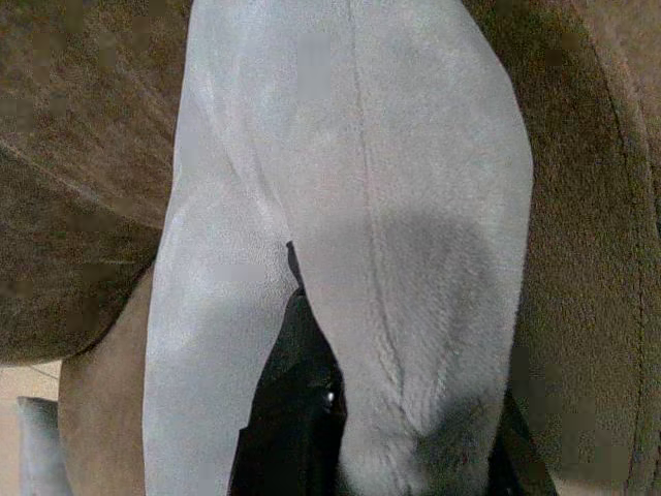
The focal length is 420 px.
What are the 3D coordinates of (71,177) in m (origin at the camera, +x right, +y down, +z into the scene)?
(-0.244, -0.063, 0.391)

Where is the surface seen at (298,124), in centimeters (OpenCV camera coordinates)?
(-0.5, -2.0, 7.0)

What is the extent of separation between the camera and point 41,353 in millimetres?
545

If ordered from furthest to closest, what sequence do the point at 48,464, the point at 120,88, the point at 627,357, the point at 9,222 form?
the point at 48,464
the point at 9,222
the point at 120,88
the point at 627,357

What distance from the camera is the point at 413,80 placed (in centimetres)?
6.1

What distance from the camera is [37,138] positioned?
355 mm

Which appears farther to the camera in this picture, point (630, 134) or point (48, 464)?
point (48, 464)

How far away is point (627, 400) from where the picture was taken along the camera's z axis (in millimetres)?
134

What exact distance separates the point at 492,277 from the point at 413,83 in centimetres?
3.0

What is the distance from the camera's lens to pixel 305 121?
0.224 feet

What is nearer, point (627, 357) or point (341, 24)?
point (341, 24)

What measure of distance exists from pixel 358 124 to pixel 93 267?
0.555 m

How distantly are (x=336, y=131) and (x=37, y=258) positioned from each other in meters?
0.532

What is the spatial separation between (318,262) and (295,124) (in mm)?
24

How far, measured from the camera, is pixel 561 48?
0.118 metres

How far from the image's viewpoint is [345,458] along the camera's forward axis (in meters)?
0.060

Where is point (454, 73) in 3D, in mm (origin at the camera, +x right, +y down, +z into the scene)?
(18, -25, 61)

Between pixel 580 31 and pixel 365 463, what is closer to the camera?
pixel 365 463

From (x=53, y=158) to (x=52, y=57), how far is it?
0.113 metres

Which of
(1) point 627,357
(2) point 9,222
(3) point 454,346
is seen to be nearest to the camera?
(3) point 454,346

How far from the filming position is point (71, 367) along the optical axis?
586mm

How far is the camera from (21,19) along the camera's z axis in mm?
276

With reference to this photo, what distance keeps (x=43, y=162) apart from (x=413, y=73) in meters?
0.421
